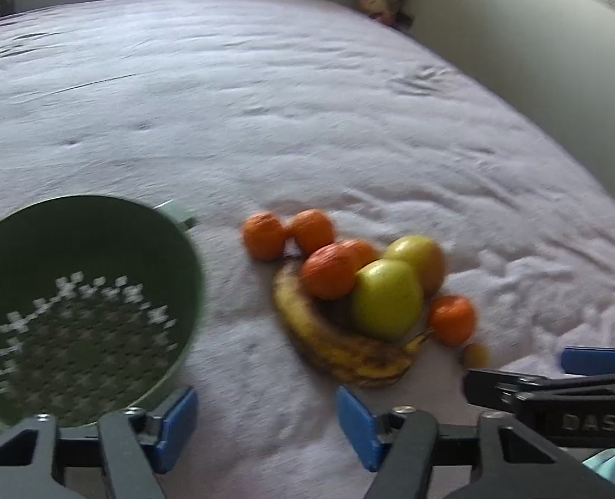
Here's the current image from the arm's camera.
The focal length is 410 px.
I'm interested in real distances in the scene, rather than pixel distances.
Question: Measure how far pixel (77, 390) and pixel (69, 360) are from each other. Round it.
Answer: 0.03 m.

Question: Measure how far pixel (558, 50) and pixel (328, 348) are from each other. Round it.
Answer: 1.85 m.

Question: Measure how far pixel (65, 393) and pixel (397, 165) are from each other. Round it.
Answer: 0.47 m.

